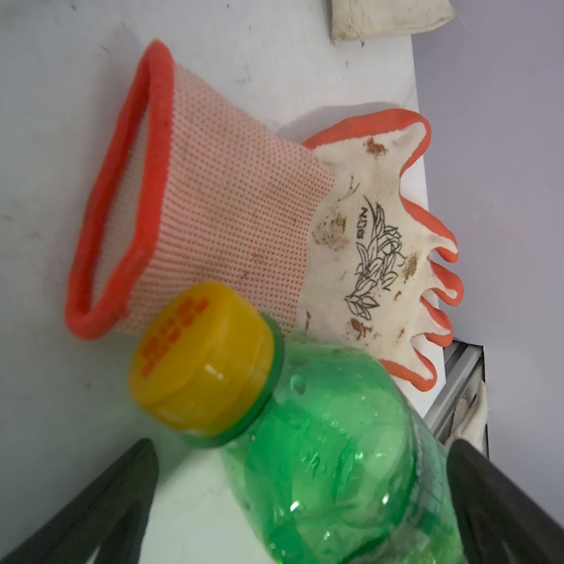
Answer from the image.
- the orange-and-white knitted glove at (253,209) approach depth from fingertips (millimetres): 35
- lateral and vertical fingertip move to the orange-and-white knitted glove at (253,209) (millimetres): left 14; up 61
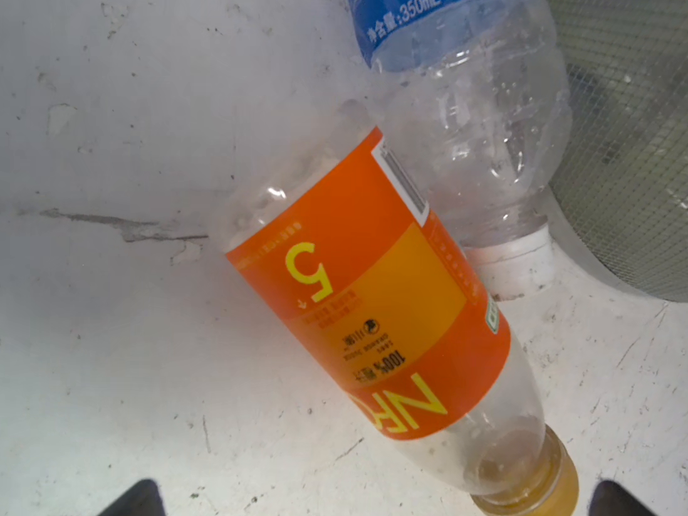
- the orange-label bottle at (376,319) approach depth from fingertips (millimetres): 33
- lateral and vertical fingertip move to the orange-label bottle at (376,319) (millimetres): right 0; up 25
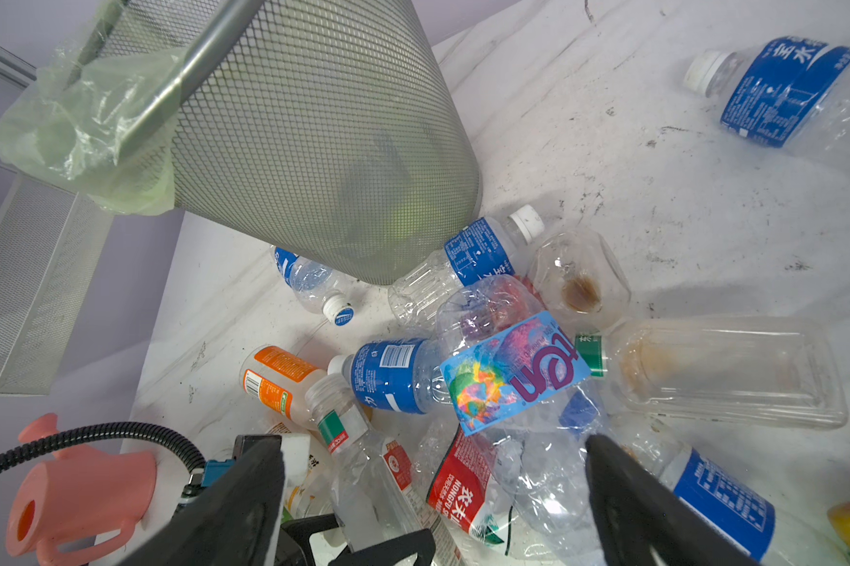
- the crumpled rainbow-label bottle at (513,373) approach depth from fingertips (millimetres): 99
